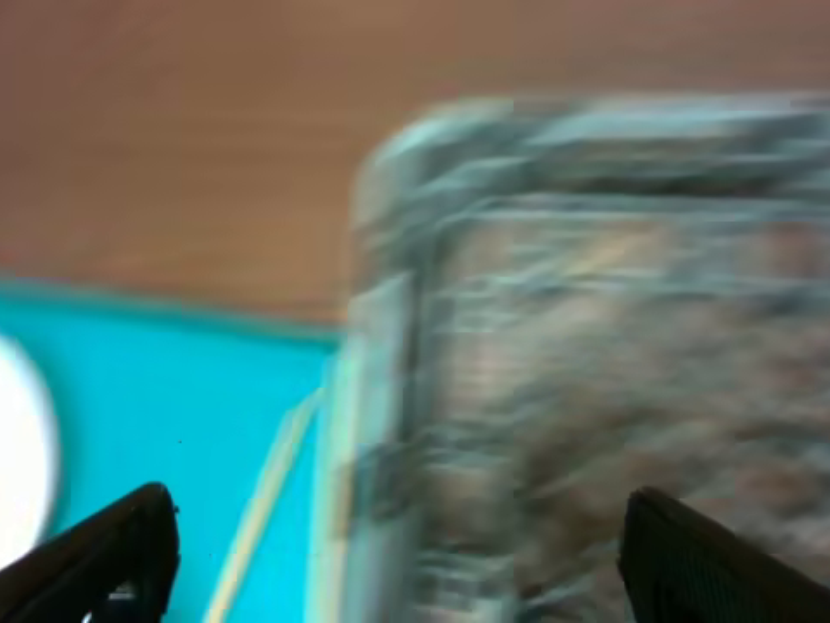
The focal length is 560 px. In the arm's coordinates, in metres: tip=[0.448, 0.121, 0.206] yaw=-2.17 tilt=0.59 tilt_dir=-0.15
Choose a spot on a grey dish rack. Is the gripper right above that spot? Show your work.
Grey dish rack: pixel (663, 295)
Going straight down, the gripper lands at: (508, 413)
Error right in the picture: about 0.074 m
Error up in the picture: about 0.058 m
Picture right, in the arm's axes = (cos(yaw), sin(yaw)) = (cos(-2.17), sin(-2.17)) = (-0.564, -0.826)
Picture up, in the arm's axes = (-sin(yaw), cos(yaw)) = (0.826, -0.564)
Move = error right * picture right + error up * picture up = 0.074 * (-0.564, -0.826) + 0.058 * (0.826, -0.564) = (0.006, -0.094) m
Target = tip + move = (0.448, 0.121) + (0.006, -0.094) = (0.454, 0.027) m
Length of the move = sqrt(0.006^2 + (-0.094)^2) = 0.094 m
Lined up (within 0.02 m)? 0.094 >= 0.02, so no
